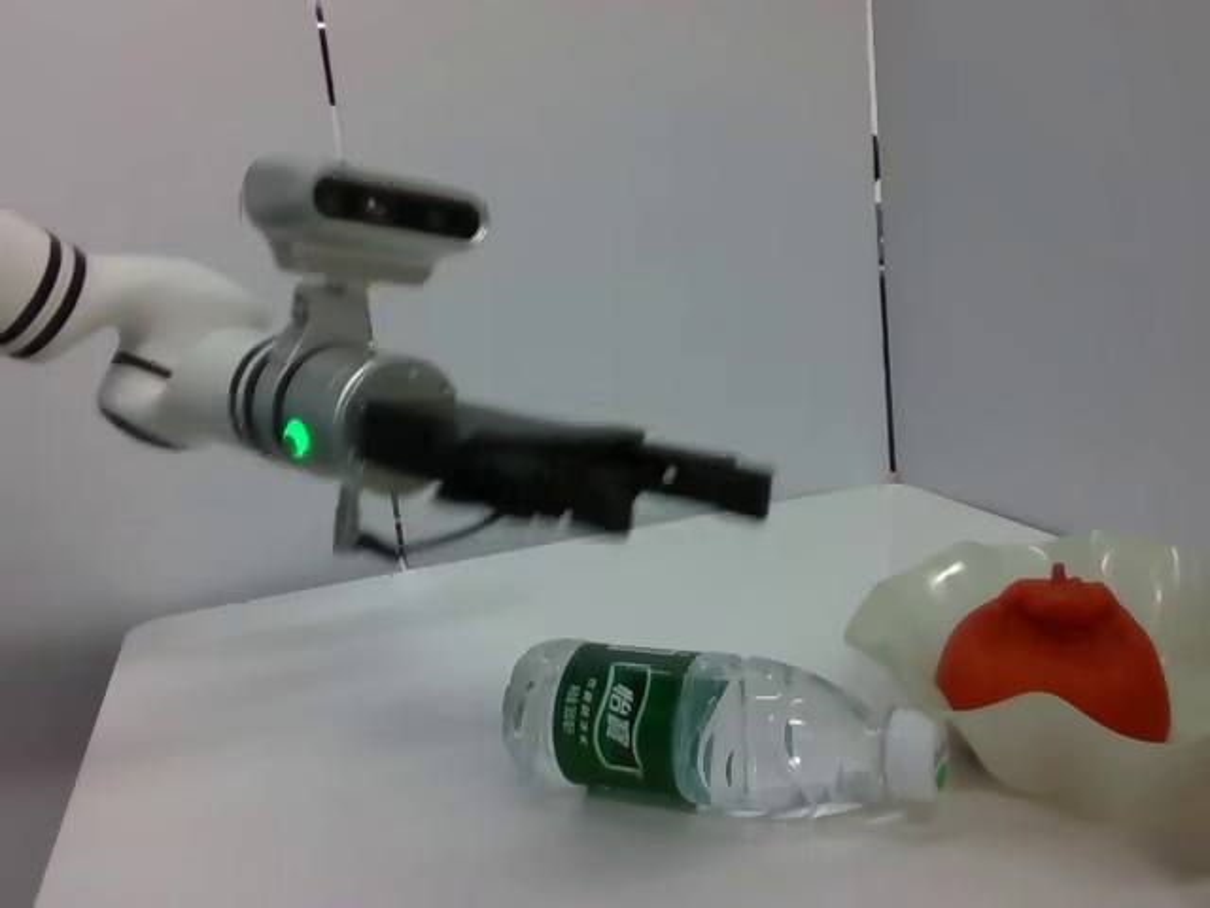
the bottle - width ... 6.3 cm.
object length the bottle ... 18.4 cm.
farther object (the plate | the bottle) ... The plate.
